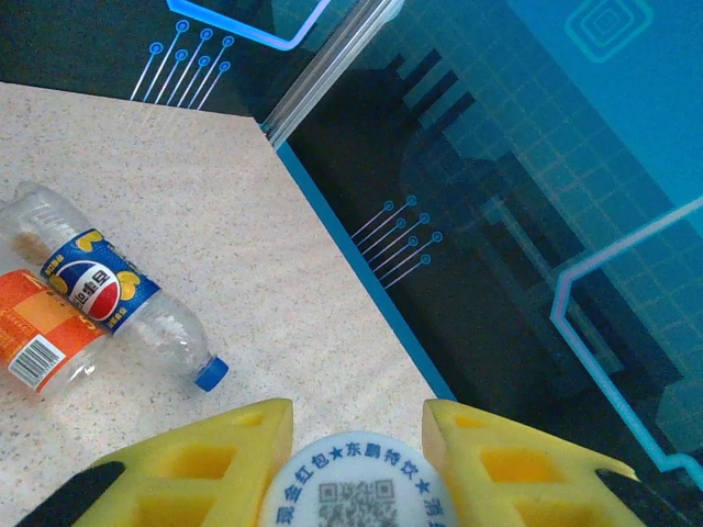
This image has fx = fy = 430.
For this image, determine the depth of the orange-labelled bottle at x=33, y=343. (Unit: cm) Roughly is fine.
Roughly 29 cm from the viewpoint.
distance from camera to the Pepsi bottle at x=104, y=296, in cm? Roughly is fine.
The camera is 35 cm from the Pepsi bottle at x=104, y=296.
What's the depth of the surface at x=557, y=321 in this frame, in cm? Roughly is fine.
That's 62 cm.
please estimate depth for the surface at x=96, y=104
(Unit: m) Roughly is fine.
Estimated at 0.53 m.
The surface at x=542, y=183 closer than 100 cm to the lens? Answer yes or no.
Yes
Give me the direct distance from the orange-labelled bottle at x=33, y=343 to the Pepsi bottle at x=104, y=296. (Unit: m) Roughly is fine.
Straight line: 0.07 m.
